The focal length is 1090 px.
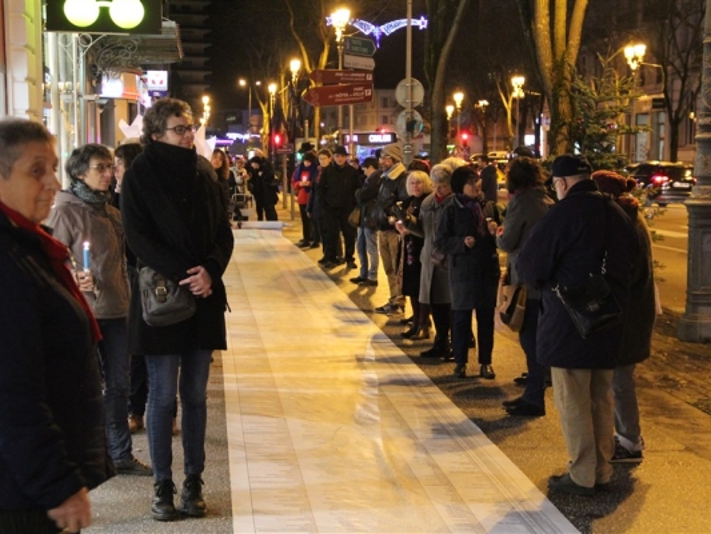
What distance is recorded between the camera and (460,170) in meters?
9.43

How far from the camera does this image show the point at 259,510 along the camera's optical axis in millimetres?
5891

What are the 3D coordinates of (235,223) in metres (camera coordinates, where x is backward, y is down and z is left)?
(-28.06, -1.11, 3.07)

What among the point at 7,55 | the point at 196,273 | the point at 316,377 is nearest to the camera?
the point at 196,273

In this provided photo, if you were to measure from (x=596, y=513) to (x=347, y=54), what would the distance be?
1634 cm

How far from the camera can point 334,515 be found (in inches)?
230

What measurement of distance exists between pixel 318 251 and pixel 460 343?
40.9 feet

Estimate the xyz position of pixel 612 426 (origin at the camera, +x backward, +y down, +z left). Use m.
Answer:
(-6.19, 0.91, -1.46)

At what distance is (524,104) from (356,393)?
58744 millimetres

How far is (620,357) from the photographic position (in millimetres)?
6642

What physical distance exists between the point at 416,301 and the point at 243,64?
6528 centimetres

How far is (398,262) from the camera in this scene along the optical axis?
1330cm

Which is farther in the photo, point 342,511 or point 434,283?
point 434,283

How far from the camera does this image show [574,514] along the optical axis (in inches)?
231

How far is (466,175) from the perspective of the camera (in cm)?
934

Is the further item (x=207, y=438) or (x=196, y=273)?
(x=207, y=438)

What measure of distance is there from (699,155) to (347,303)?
4930mm

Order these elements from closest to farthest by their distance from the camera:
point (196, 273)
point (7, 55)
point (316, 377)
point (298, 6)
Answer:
point (196, 273) < point (316, 377) < point (7, 55) < point (298, 6)

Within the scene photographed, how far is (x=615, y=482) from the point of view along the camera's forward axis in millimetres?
6444

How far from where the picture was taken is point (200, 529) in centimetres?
557

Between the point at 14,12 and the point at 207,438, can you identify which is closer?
the point at 207,438

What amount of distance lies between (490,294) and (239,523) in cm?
411

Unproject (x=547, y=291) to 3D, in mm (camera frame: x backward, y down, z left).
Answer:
(-6064, 137, -1067)
